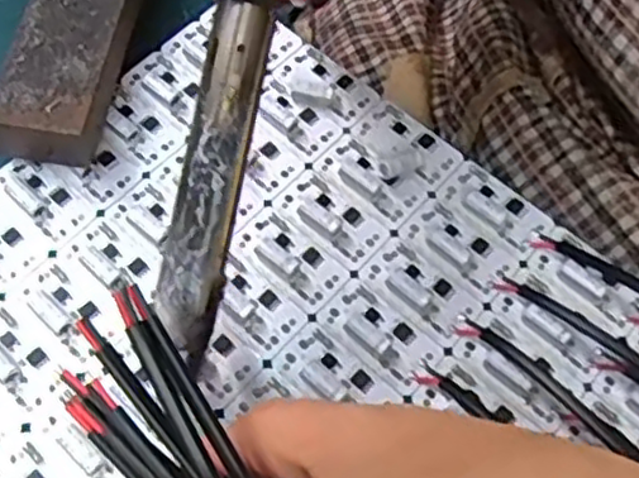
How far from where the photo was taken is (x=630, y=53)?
26.6 centimetres

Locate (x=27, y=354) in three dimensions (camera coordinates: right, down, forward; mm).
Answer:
(-84, 33, 226)

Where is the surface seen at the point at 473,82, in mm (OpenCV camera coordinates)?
(62, -65, 347)

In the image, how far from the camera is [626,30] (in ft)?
0.86

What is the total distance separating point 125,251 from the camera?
245 mm

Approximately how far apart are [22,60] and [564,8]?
182mm

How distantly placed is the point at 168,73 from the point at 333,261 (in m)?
0.09

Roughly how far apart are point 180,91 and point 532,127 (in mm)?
134

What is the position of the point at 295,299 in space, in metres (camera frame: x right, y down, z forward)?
(-0.008, 0.018, 0.247)

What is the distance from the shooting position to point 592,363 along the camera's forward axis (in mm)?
253

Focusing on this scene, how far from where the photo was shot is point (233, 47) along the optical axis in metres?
0.19

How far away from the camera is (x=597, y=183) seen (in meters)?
0.30

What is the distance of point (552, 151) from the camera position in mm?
313

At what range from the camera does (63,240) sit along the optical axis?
9.62 inches

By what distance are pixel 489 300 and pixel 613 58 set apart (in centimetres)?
8.8

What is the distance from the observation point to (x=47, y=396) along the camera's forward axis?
221mm

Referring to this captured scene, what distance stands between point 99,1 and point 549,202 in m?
0.18

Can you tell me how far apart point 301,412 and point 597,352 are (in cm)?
10.9
